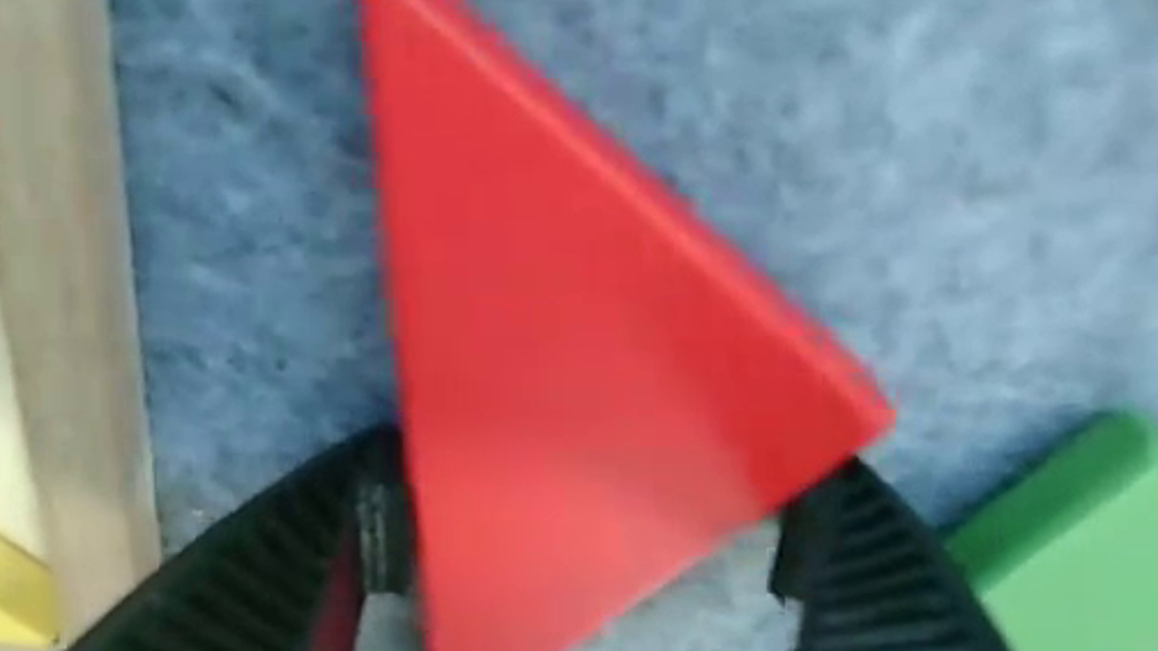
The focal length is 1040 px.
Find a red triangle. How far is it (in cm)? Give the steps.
Location: (620, 399)
Edge pixels: (394, 333), (778, 293)
Size in the image = √((778 - 394)² + (333 - 293)²) = 386 px
Actual size ≈ 3.6 cm
Depth = focal length · actual size / size in the image = 1040 · 3.6 / 386 = 9.7 cm
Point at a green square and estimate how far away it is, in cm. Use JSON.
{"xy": [1076, 560], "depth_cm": 11.0}
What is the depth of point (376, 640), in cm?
13.0
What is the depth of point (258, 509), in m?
0.10
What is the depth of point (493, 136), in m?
0.09
